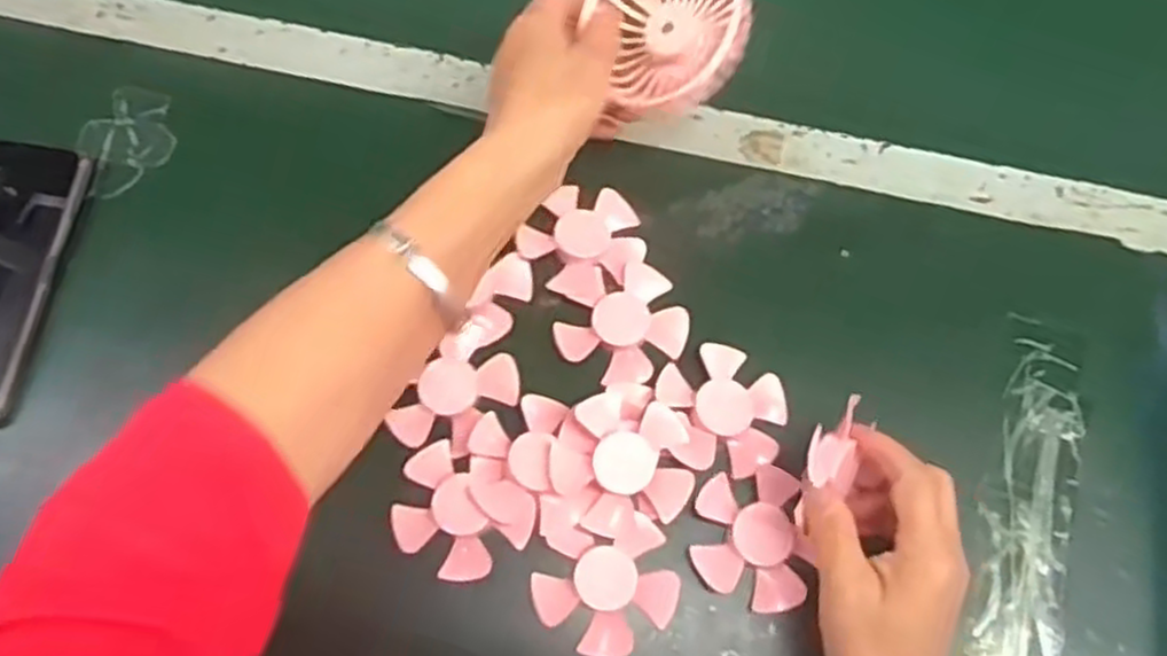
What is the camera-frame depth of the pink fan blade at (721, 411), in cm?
46.9
